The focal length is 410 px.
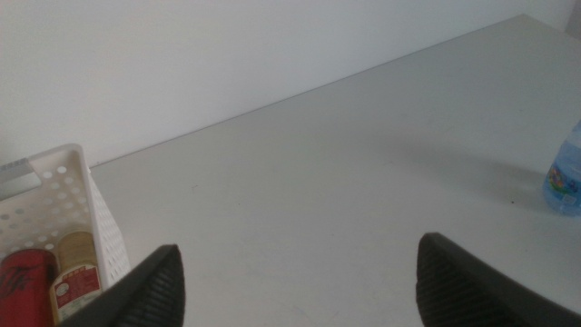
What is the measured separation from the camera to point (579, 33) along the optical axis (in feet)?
2.955

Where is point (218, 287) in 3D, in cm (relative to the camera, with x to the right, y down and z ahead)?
(-8.3, 14.2, 47.3)

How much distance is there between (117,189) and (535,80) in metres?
0.677

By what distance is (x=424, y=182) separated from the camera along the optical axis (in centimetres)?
54.9

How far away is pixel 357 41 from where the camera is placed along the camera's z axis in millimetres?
696

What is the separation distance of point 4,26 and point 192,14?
0.216m

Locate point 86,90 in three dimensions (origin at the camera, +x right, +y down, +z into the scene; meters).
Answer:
(-0.275, -0.099, 0.558)

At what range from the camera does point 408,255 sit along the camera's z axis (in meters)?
0.474

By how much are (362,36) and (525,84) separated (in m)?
0.273

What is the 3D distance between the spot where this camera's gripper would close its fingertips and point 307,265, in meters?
0.372

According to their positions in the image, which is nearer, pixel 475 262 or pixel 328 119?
pixel 475 262

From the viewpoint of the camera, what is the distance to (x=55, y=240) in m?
0.499

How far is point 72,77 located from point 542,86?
2.286 feet

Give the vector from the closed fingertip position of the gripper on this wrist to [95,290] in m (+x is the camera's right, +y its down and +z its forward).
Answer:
(-0.188, 0.089, 0.272)

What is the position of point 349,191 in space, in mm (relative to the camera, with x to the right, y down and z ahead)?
(79, 38, 553)

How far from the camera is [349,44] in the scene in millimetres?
693

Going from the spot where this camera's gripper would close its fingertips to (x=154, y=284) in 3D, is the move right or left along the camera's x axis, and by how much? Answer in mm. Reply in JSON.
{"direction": "left", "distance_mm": 36}

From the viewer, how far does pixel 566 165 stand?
0.463 m

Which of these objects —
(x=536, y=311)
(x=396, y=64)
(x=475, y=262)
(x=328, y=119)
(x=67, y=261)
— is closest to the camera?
(x=536, y=311)

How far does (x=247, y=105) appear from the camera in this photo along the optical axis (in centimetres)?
68.9

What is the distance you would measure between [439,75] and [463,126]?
13.6 cm

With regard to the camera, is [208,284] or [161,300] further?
[208,284]

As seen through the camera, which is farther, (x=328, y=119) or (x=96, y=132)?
(x=328, y=119)

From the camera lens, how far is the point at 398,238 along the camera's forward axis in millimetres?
492

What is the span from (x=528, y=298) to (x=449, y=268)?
1.9 cm

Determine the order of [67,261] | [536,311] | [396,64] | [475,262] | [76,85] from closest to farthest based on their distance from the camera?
[536,311] < [475,262] < [67,261] < [76,85] < [396,64]

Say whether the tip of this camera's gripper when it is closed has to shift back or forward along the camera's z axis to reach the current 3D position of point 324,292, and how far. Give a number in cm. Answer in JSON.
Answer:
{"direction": "forward", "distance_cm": 33.4}
